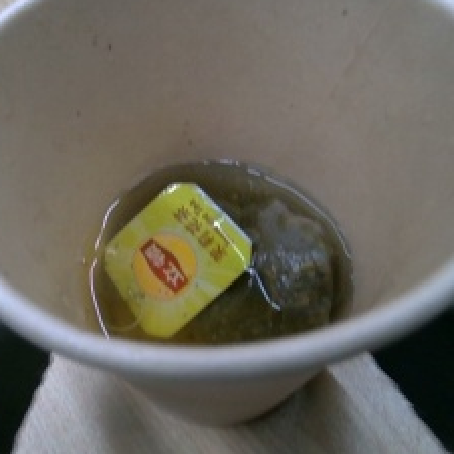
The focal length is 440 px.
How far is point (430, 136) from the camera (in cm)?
6.1
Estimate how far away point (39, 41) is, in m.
0.066
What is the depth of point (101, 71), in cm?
7.6
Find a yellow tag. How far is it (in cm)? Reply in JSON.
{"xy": [178, 253], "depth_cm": 9.1}
